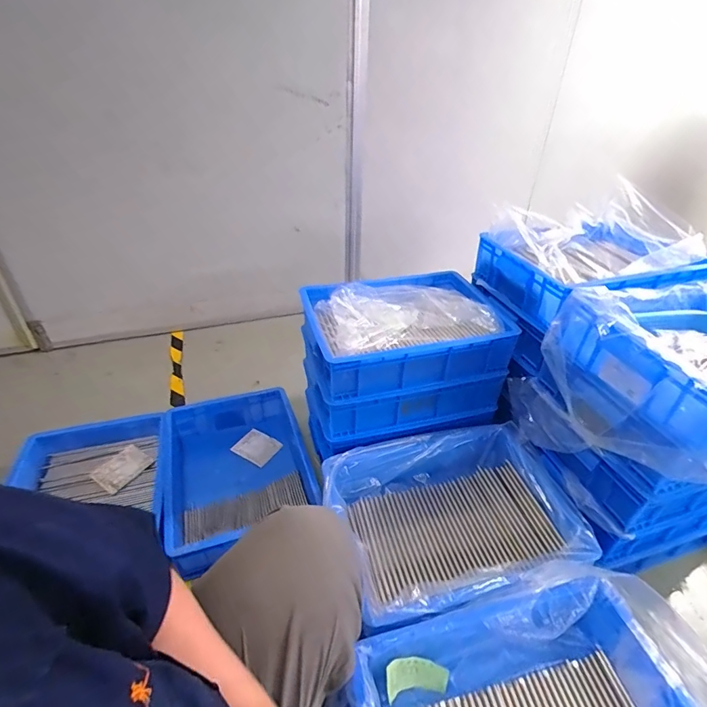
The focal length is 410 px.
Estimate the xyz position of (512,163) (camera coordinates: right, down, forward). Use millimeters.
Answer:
(725, -864, 1875)

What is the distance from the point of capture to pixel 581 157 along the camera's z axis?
6.381 ft

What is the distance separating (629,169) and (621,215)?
4.522 feet

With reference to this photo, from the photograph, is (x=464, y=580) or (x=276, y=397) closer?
(x=464, y=580)

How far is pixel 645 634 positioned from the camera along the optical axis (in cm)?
58.1

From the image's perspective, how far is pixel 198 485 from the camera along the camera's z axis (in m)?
1.04

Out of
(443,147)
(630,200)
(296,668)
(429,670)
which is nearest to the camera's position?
(296,668)

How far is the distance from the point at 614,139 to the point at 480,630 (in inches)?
85.19

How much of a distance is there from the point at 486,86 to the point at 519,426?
1443mm

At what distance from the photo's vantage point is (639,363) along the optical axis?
59.6 centimetres

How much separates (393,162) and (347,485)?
1489 millimetres

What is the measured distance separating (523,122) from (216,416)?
5.715 ft

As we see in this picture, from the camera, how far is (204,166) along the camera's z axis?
682 mm

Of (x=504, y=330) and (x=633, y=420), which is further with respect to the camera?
(x=504, y=330)

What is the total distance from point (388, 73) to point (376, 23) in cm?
18.0

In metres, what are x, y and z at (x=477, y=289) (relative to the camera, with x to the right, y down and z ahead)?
(0.319, -0.165, 1.065)

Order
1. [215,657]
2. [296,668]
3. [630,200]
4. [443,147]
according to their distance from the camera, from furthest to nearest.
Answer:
[443,147]
[630,200]
[296,668]
[215,657]

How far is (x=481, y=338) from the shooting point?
82.1cm

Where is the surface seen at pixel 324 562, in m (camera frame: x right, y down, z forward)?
(-0.033, 0.236, 0.466)

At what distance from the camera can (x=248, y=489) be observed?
3.397 feet

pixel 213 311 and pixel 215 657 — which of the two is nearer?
pixel 215 657

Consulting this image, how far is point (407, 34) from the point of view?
1355 mm

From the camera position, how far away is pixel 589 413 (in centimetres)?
65.9
